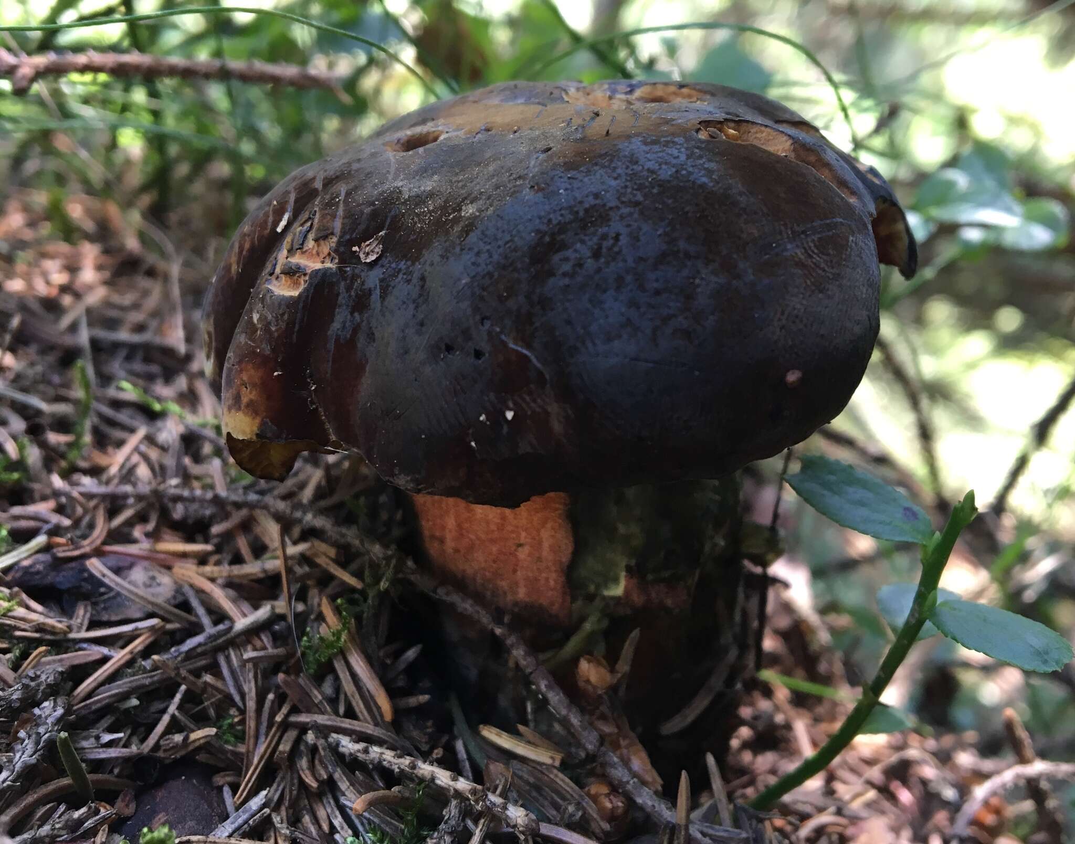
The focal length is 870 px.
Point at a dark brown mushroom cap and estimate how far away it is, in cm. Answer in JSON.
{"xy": [555, 292], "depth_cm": 11.5}
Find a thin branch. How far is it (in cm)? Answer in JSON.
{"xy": [457, 603], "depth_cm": 15.6}
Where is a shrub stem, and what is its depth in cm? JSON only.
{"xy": [889, 662], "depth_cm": 13.6}
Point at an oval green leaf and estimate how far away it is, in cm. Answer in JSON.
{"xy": [859, 501], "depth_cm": 14.4}
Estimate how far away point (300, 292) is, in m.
0.13
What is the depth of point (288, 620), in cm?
16.0
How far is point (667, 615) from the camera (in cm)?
15.5
